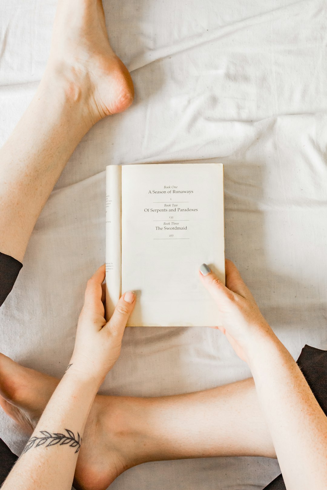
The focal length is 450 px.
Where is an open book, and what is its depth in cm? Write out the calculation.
Location: (164, 241)
Opposite edges: (164, 164), (164, 325)
Size in the image = 325 − 164 = 161 px
Actual size ≈ 23.0 cm
Depth = focal length × actual size / size in the image = 450 × 23.0 / 161 = 64.3 cm
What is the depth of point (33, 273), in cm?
67.8
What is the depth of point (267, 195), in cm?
68.1
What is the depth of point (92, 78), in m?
0.670
